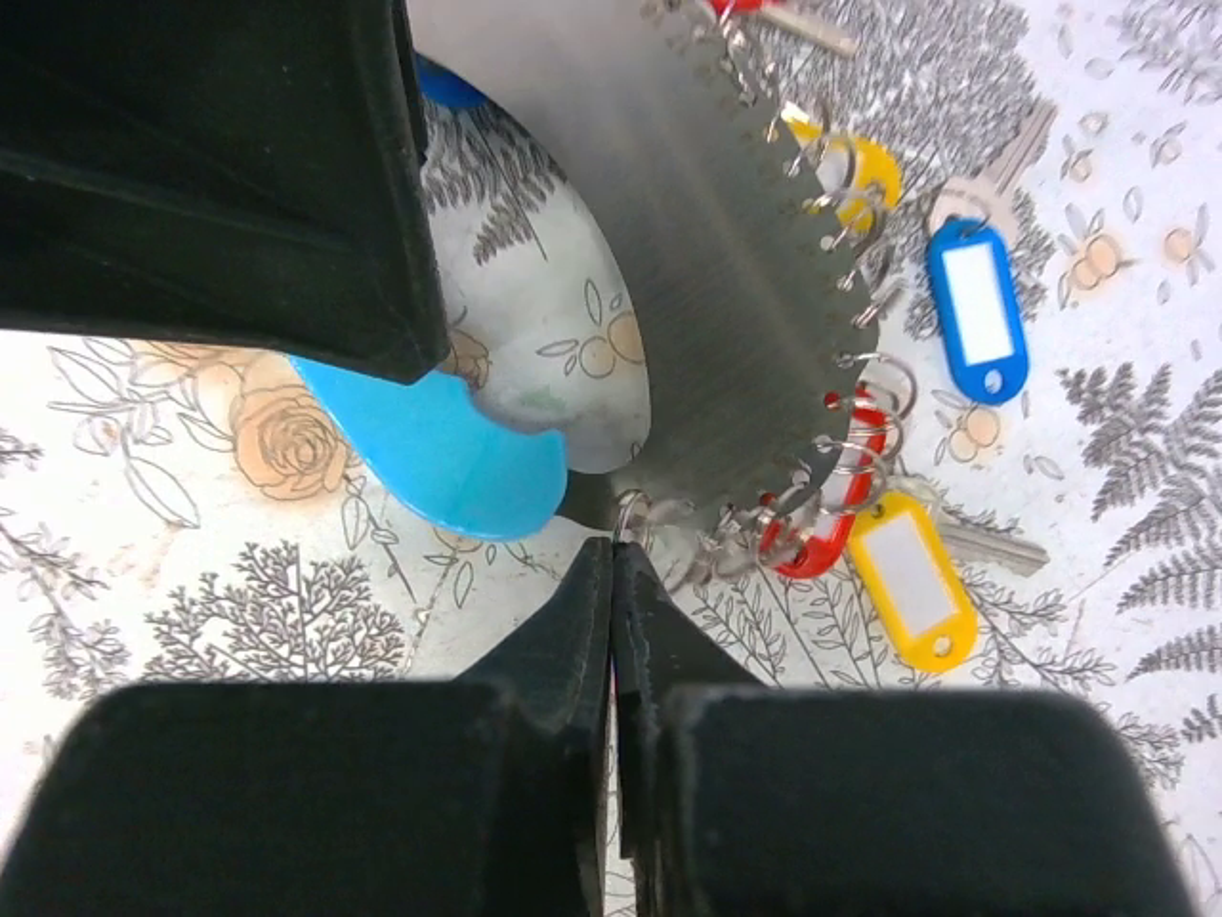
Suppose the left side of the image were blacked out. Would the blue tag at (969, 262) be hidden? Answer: no
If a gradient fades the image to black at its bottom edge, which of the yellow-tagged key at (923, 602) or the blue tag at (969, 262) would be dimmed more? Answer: the yellow-tagged key
